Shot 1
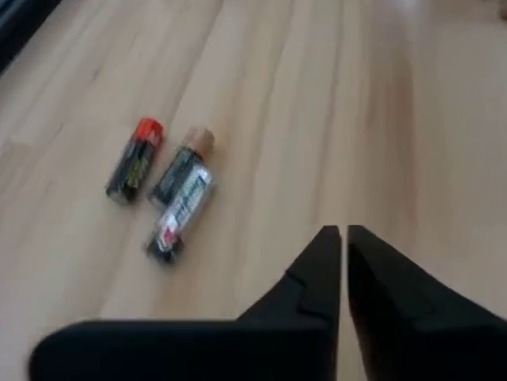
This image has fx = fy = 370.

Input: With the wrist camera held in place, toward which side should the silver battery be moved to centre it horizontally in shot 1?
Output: Right.
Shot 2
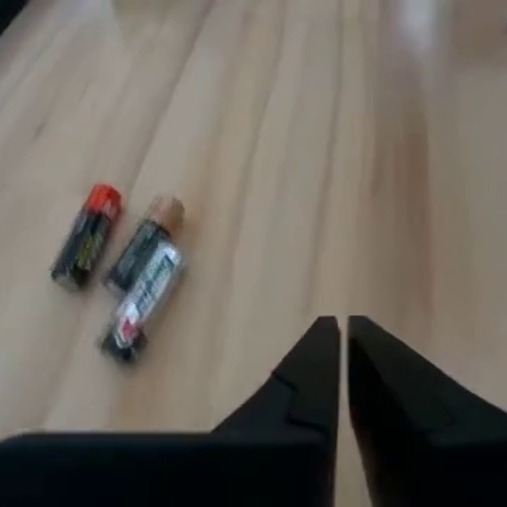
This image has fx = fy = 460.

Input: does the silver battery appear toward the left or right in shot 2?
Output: Left.
